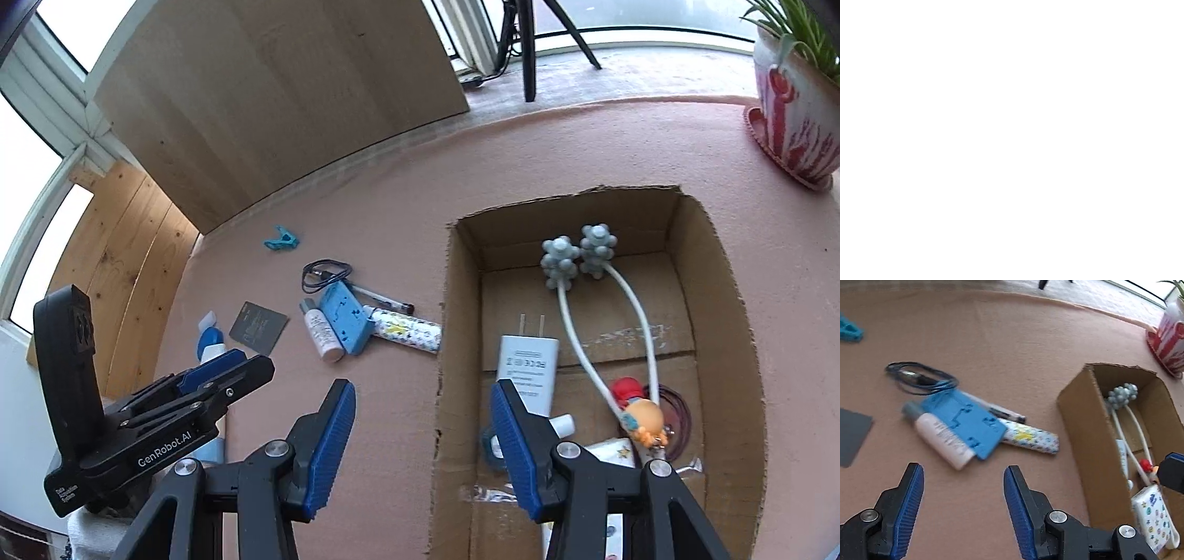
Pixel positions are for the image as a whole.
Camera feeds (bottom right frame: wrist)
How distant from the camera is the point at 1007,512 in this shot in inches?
7.86

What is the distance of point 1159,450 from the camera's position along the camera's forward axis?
0.307 m

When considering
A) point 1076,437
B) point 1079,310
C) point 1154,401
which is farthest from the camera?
point 1079,310

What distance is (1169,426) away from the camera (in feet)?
0.967

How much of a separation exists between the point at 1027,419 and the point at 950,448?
0.313 feet

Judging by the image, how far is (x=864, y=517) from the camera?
0.067 metres

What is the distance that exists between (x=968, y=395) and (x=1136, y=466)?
0.218 metres

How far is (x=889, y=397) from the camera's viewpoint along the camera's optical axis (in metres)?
0.200

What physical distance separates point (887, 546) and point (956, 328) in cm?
26.2

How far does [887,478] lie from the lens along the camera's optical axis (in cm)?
17.0

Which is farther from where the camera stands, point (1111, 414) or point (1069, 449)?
point (1111, 414)

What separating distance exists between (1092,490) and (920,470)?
0.596 ft

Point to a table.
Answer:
(1002, 328)

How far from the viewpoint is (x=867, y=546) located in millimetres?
57

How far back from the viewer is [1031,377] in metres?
0.282

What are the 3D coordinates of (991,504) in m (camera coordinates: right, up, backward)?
(-0.016, -0.072, -0.198)

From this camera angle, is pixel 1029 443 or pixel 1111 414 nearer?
pixel 1029 443

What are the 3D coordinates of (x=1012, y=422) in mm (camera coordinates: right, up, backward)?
(1, -3, -232)
